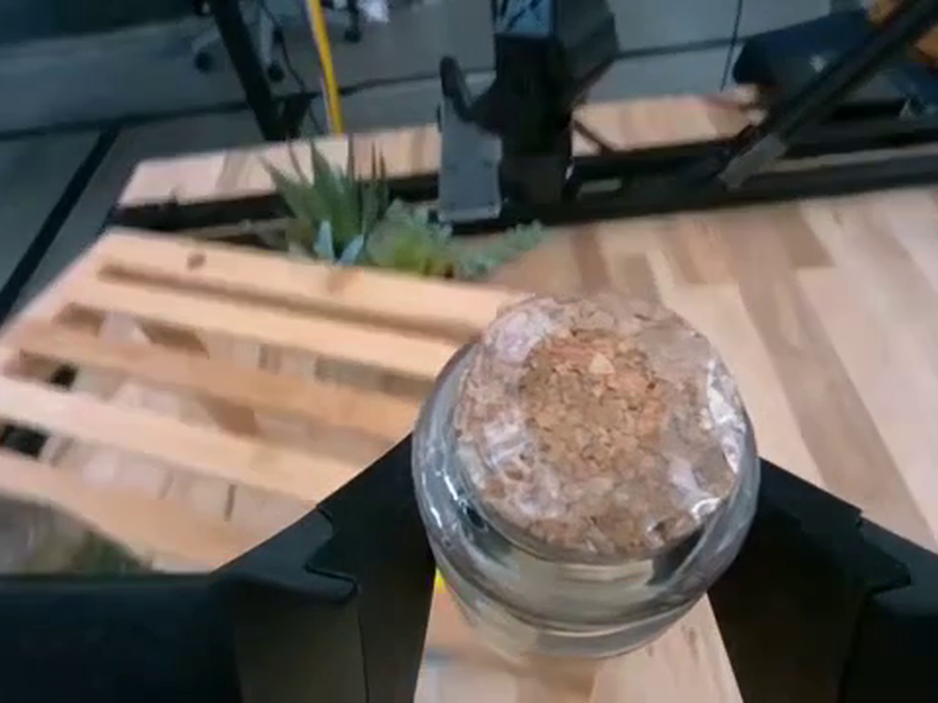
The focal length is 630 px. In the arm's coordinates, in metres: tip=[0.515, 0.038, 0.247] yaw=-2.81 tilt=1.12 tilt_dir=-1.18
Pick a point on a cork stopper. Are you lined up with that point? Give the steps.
Cork stopper: pixel (585, 469)
Going straight down, the gripper lands at: (552, 469)
Offset right in the picture ≈ 0.004 m
Offset up in the picture ≈ -0.025 m
Picture right, in the arm's axes = (cos(yaw), sin(yaw)) = (cos(-2.81), sin(-2.81)) = (-0.946, -0.326)
Picture up, in the arm's axes = (-sin(yaw), cos(yaw)) = (0.326, -0.946)
Move = offset right · picture right + offset up · picture up = 0.004 · (-0.946, -0.326) + (-0.025) · (0.326, -0.946) = (-0.012, 0.022) m
New position = tip + move = (0.515, 0.038) + (-0.012, 0.022) = (0.503, 0.060) m
Length of the move = √((-0.012)² + 0.022²) = 0.025 m
Lined up (within 0.02 m)? 0.025 ≥ 0.02, so no
